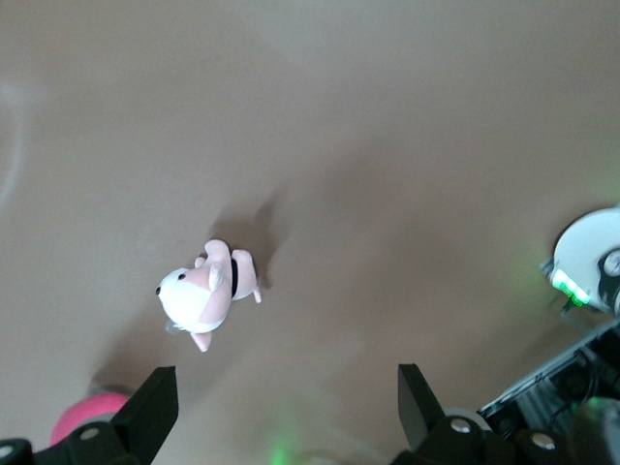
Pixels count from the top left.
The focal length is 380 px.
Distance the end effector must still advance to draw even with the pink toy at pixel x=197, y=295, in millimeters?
Approx. 401 mm
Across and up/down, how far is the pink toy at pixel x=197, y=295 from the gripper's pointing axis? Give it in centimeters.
16.1 cm left, 8.1 cm down
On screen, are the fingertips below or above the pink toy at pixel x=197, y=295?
Below
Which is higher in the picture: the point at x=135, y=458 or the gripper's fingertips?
The gripper's fingertips
